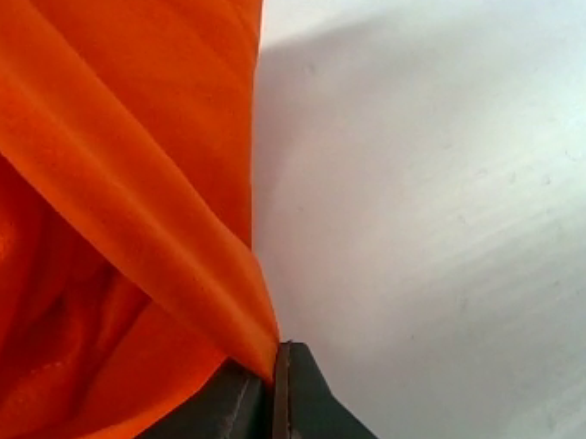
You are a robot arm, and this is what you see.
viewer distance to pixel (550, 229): 0.167 meters
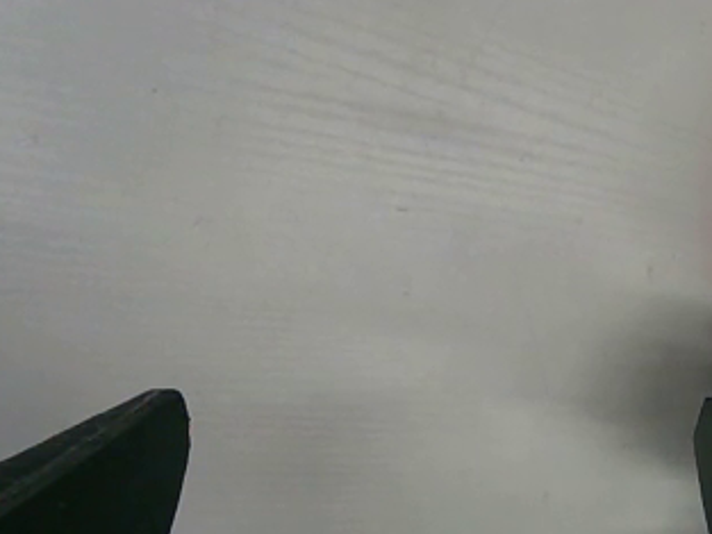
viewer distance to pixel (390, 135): 0.264 meters
